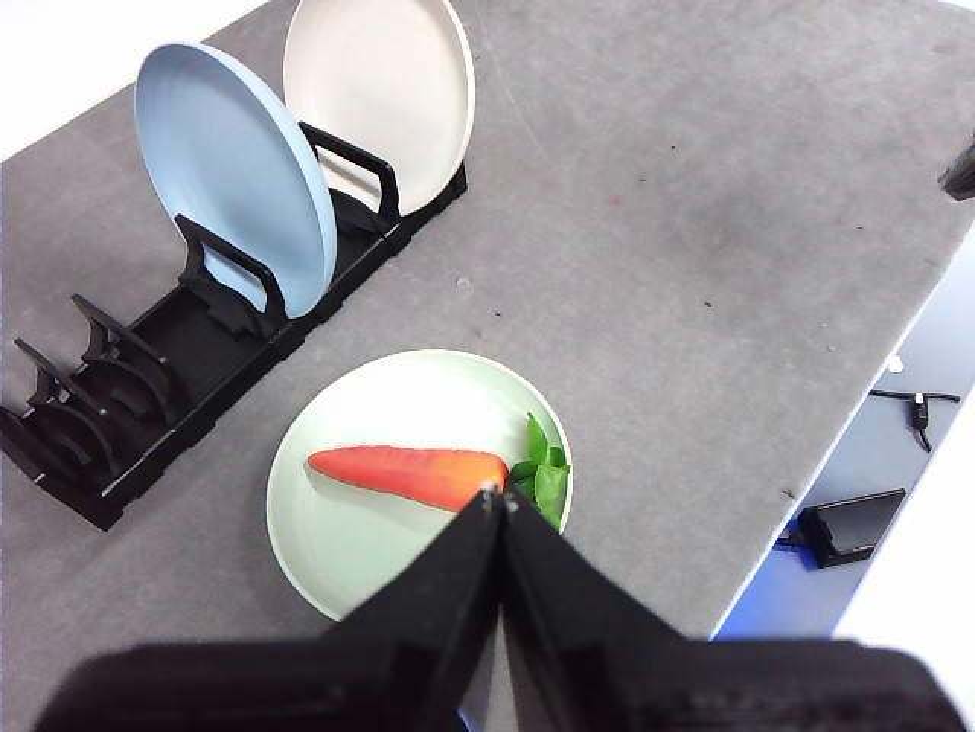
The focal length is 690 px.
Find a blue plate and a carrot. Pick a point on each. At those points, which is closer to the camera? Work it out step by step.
Blue plate: at (232, 163), depth: about 52.1 cm
Carrot: at (442, 479), depth: about 44.9 cm
Depths: 44.9 < 52.1
Closer: carrot
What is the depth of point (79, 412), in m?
0.498
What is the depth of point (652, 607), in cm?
42.2
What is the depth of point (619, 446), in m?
0.484
